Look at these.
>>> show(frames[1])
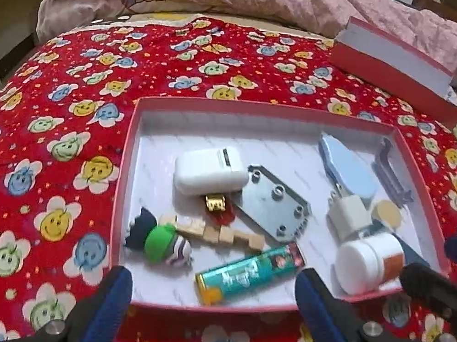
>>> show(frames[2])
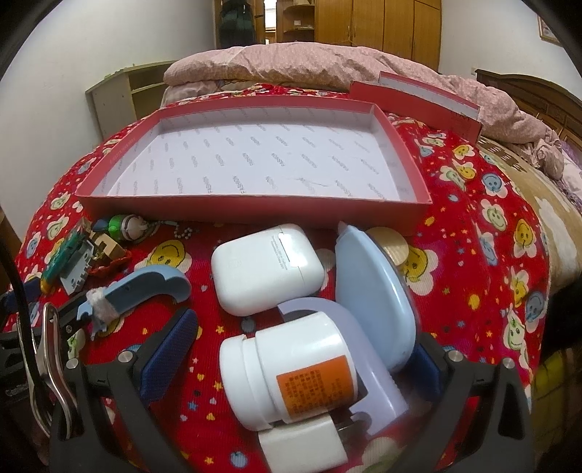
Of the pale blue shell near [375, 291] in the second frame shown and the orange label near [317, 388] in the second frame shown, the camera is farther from the pale blue shell.
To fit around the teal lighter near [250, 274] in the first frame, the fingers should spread 23 mm.
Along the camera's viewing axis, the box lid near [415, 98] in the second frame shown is 298 mm out.
